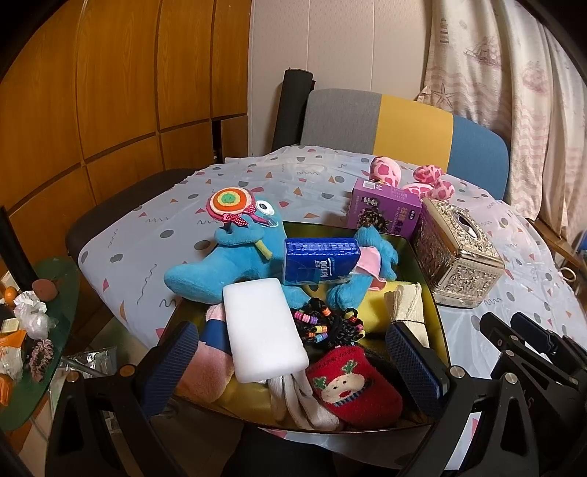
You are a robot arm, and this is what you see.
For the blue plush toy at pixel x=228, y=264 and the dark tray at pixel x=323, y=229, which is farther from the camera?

the dark tray

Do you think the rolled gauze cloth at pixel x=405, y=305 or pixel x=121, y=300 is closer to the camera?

the rolled gauze cloth at pixel x=405, y=305

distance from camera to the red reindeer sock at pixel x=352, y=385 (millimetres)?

172 millimeters

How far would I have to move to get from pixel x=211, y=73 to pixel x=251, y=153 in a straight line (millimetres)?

714 millimeters

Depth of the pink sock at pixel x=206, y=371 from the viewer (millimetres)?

171 millimeters

